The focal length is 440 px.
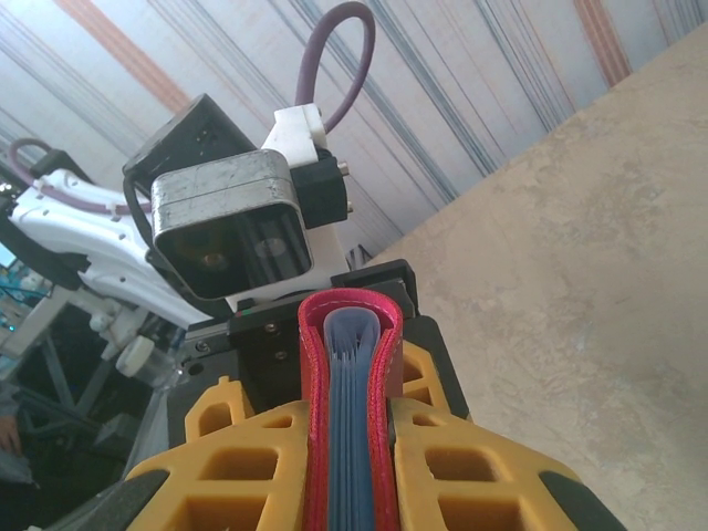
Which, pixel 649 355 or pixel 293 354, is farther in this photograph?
pixel 649 355

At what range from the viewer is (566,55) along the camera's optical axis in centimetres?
62.4

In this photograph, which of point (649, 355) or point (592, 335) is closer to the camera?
point (649, 355)

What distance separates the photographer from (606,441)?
1.051 feet

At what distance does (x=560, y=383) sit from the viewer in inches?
14.66

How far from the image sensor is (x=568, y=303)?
0.418m

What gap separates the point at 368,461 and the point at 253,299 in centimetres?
12.9

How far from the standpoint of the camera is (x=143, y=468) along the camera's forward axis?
6.4 cm

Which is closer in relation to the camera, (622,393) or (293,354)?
(293,354)

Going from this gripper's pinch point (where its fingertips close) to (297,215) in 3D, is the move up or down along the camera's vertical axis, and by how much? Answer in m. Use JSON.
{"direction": "up", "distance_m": 0.048}

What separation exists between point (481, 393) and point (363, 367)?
36.6 centimetres

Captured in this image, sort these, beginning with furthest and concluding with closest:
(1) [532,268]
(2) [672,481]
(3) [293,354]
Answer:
(1) [532,268]
(2) [672,481]
(3) [293,354]

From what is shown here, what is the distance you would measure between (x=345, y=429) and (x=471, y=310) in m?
0.441

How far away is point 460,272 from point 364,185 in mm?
246

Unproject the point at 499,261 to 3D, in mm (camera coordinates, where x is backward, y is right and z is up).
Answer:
(-517, 176, 1)

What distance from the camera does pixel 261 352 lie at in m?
0.171

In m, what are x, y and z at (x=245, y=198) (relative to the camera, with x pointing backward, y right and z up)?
(-0.121, -0.030, 0.018)

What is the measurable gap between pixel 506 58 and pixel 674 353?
468mm

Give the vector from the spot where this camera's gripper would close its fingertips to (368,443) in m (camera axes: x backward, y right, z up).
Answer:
(0.018, 0.002, 0.002)

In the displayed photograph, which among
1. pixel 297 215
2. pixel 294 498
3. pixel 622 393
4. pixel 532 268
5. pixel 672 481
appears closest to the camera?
pixel 294 498

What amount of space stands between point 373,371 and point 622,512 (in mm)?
304

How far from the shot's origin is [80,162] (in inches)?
26.17

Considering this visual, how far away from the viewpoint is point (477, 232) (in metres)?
0.580

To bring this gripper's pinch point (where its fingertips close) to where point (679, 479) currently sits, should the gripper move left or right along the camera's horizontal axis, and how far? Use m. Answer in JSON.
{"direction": "right", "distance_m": 0.211}

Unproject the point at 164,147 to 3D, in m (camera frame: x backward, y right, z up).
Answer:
(-0.196, -0.084, 0.052)

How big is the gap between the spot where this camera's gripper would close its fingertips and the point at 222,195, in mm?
71

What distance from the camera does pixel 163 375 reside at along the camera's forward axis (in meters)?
0.925
